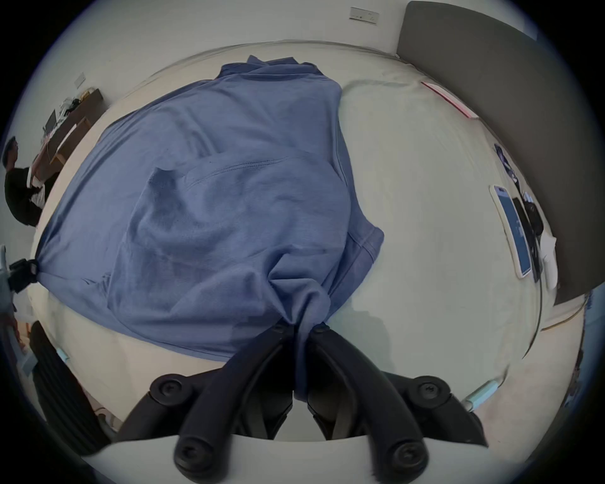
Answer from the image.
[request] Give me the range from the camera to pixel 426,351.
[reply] The depth is 12.5 cm.
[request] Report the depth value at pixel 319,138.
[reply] About 17.9 cm.
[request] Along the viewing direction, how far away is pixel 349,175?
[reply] The camera is 16.7 cm from pixel 349,175.
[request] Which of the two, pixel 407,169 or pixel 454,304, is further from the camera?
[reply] I'd go with pixel 407,169.
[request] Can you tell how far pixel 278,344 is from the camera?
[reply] It's 7.6 cm away.
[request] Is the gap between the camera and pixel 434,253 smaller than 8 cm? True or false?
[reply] false
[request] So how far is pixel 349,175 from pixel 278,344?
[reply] About 15.9 cm, straight-line.
